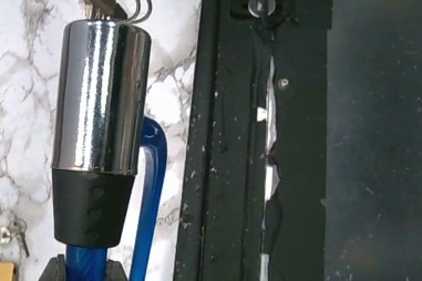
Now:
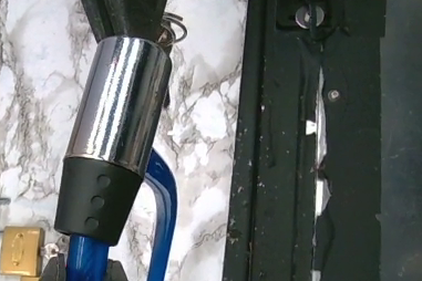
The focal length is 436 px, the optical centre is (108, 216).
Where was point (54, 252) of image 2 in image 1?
[6, 236]
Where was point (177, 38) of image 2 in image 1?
[135, 17]
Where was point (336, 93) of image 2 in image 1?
[285, 81]
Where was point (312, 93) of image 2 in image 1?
[264, 81]
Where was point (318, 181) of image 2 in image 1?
[268, 167]
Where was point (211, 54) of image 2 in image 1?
[166, 39]
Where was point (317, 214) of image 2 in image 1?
[266, 198]
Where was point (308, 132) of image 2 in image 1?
[259, 118]
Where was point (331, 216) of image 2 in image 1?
[280, 200]
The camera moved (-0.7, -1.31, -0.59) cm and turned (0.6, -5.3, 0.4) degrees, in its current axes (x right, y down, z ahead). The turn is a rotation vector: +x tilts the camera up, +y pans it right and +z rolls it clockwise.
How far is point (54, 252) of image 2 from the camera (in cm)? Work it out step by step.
In image 1: (6, 236)
Lens distortion: small
With the camera's turn undone = (6, 236) rotated by (-0.6, 5.3, -0.4) degrees = (48, 241)
Shift in y = 241 - 252 = -11 px
Pixels from centre = 241 - 216 = 25 px
Depth = (focal length * move down - pixels from centre * move ahead) / shift = (436 * (-1.31) - 25 * (-0.59)) / (-11) = (-571.16 - (-14.75)) / (-11) = -556.41 / (-11) = 50.6 cm
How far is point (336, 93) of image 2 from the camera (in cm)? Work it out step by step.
In image 1: (285, 81)
Lens distortion: small
With the camera's turn undone = (285, 81) rotated by (-0.6, 5.3, -0.4) degrees = (332, 79)
Shift in y = 79 - 93 = -14 px
Pixels from centre = 79 - 216 = -137 px
Depth = (focal length * move down - pixels from centre * move ahead) / shift = (436 * (-1.31) - (-137) * (-0.59)) / (-14) = (-571.16 - 80.83) / (-14) = -651.99 / (-14) = 46.6 cm
